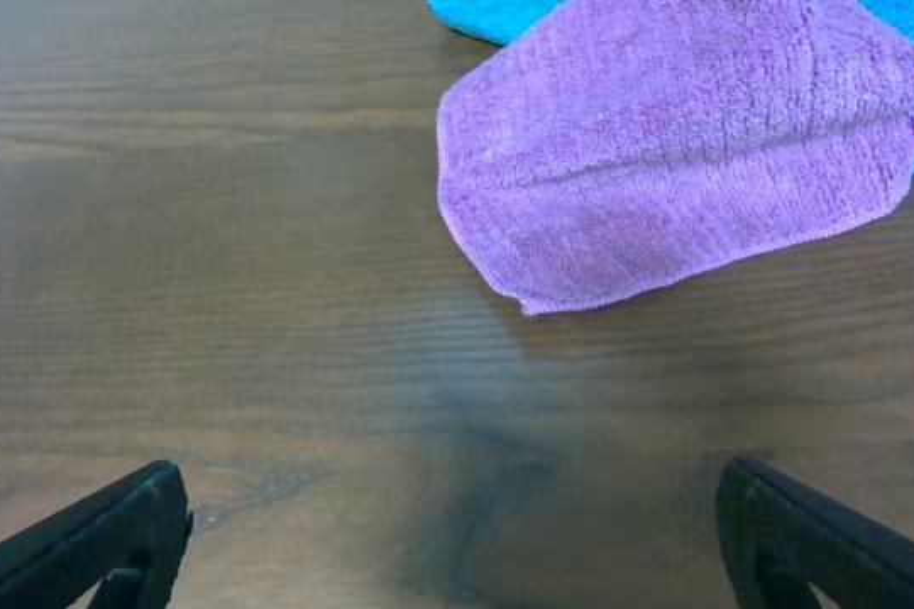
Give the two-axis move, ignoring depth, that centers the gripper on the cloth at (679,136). 9.1 centimeters to the right; 4.2 centimeters up
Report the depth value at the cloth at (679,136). 21.3 centimeters
